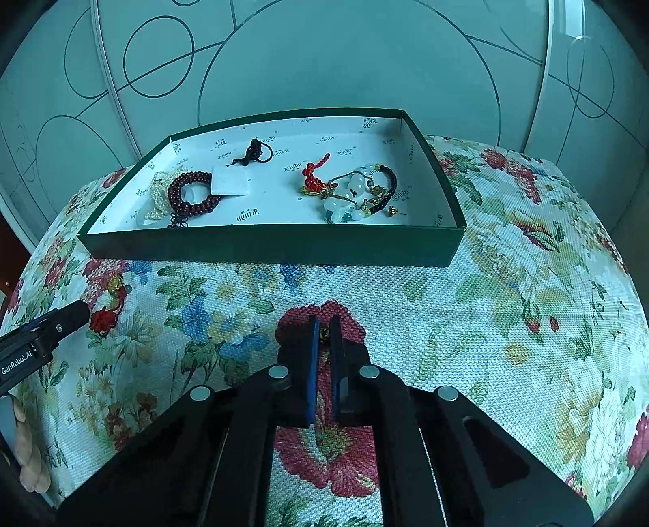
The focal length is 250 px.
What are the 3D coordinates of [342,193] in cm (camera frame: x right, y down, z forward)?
(1.4, -5.4, 19.4)

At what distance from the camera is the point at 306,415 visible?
66 millimetres

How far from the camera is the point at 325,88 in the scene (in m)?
0.29

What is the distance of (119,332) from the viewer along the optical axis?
132 millimetres

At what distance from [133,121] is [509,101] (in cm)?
64.2

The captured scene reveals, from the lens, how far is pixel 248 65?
257 millimetres

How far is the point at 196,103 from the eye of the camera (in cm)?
29.8

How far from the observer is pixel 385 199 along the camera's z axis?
18.8 centimetres

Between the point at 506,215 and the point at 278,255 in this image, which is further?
the point at 506,215

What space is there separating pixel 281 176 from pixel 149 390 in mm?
209

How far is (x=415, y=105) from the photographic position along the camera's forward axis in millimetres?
291

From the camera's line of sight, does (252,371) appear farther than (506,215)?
No

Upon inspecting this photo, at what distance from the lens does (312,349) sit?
95mm

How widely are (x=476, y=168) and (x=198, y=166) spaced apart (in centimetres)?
33.0

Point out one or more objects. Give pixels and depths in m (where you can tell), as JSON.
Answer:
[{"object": "dark red bead bracelet", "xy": [194, 194]}, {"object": "red knot charm", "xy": [314, 178], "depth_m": 0.200}]

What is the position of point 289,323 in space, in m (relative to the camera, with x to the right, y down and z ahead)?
(-0.020, 0.034, 0.134)

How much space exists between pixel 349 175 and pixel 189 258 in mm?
154

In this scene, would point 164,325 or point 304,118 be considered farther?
point 304,118
